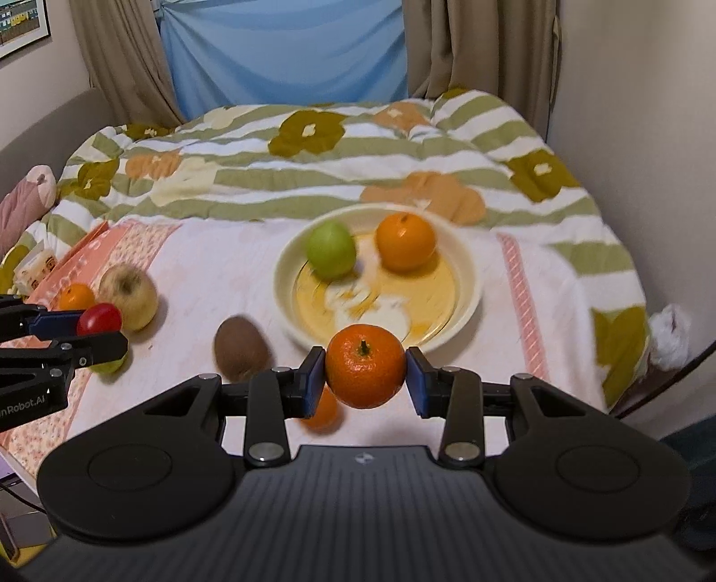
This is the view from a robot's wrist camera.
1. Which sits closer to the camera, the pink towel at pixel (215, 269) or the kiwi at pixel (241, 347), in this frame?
The kiwi is closer.
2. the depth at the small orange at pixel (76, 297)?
Roughly 305 mm.
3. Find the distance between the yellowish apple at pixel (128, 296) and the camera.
It's roughly 281 mm from the lens.
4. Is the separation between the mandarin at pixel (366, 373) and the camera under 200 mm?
yes
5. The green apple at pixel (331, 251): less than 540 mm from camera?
yes
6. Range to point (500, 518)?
It's 38 mm away.
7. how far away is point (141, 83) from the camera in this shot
About 1126 mm.
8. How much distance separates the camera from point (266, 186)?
Around 826 mm.
